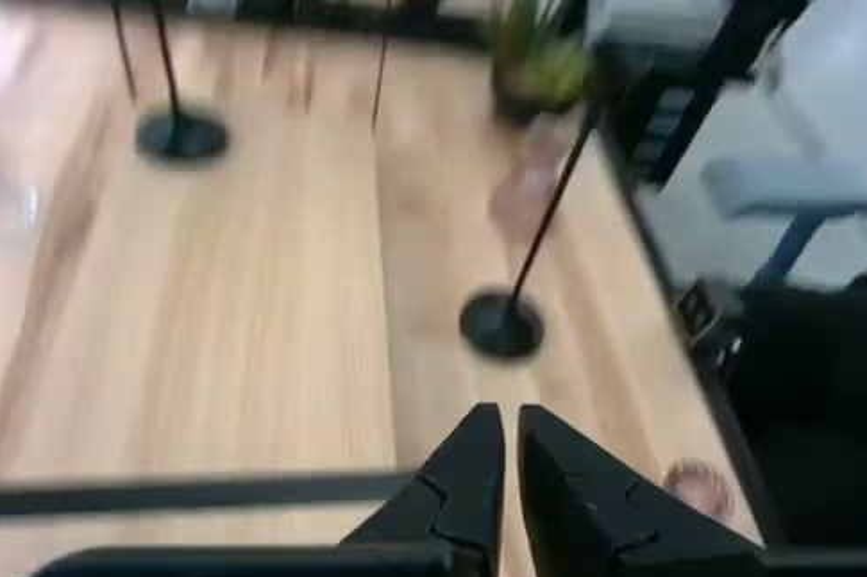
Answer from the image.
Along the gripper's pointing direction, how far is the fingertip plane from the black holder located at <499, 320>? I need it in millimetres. 298 mm
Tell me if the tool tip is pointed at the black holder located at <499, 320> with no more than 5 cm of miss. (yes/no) no
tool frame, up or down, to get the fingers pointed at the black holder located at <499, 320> down
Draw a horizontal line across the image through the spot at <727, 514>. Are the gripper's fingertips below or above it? above
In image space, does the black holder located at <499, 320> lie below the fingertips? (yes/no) no
